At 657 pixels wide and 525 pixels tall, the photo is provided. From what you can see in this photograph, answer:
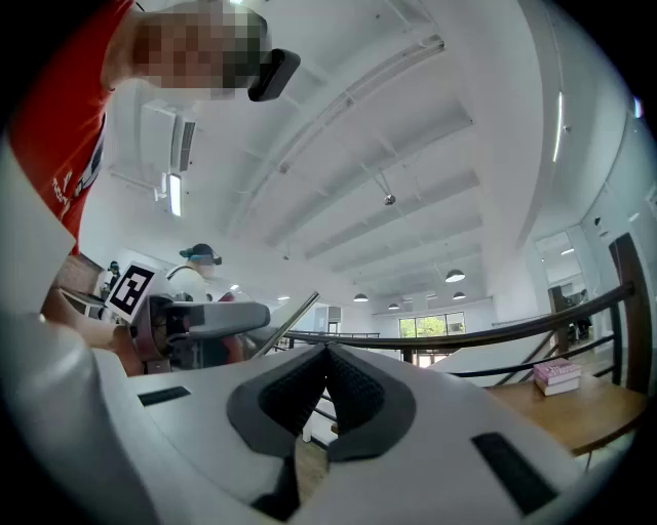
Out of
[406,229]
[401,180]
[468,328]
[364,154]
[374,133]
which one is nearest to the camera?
[374,133]

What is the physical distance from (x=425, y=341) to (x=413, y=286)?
258.72 inches

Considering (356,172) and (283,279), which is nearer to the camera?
(356,172)

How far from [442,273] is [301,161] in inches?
242.81

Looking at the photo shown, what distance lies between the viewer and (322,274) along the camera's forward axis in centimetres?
590.1

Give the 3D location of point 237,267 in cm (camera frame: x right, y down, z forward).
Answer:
(-275.7, 9.9, 428.6)

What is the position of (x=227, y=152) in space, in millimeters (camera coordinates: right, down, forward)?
(-1751, -1926, 2045)

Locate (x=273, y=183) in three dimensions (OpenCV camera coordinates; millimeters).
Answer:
(-1048, -1529, 2645)

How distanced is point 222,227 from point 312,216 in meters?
2.65

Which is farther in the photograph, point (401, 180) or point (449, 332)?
point (449, 332)

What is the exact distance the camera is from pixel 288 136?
1.89m

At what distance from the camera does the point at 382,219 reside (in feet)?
12.40

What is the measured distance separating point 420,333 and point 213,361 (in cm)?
786.9

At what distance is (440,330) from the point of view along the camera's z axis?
226.26 inches

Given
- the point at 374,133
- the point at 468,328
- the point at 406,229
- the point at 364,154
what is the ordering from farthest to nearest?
the point at 468,328, the point at 406,229, the point at 364,154, the point at 374,133

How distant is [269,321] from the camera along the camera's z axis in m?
0.16

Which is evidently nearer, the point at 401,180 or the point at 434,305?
the point at 401,180

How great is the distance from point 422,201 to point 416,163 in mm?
1041

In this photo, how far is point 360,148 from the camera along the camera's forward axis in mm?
2225

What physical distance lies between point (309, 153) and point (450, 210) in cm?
355.2

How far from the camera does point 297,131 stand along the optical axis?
180.4cm

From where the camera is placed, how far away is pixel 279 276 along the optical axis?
16.688 feet

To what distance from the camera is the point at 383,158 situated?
2364 mm
